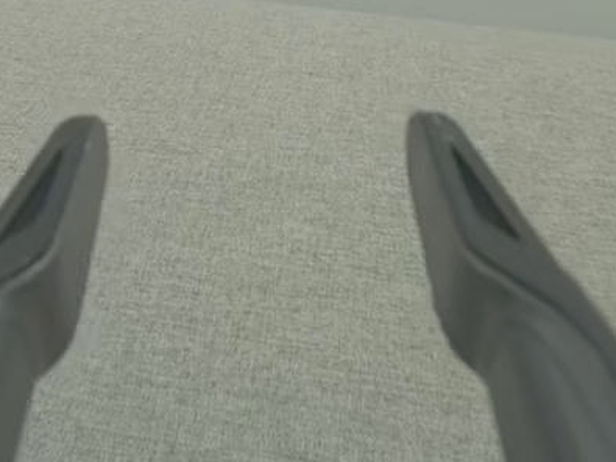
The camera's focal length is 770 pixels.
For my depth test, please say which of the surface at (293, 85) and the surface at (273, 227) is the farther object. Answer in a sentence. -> The surface at (293, 85) lies farther out.
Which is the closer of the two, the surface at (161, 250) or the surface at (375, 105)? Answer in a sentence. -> It's the surface at (161, 250).
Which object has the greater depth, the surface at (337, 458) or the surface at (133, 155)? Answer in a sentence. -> The more distant is the surface at (133, 155).
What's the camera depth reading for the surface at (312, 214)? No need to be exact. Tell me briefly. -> Roughly 11 in from the viewpoint.
